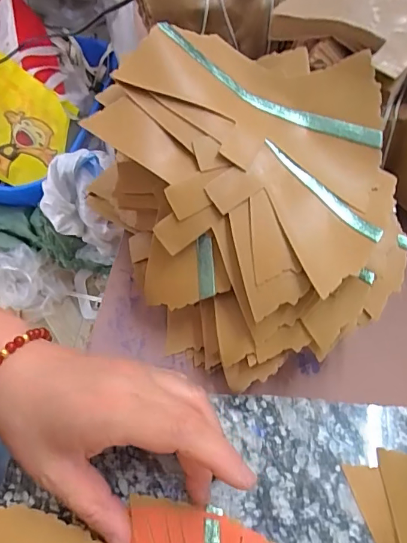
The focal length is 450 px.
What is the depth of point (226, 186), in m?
0.240
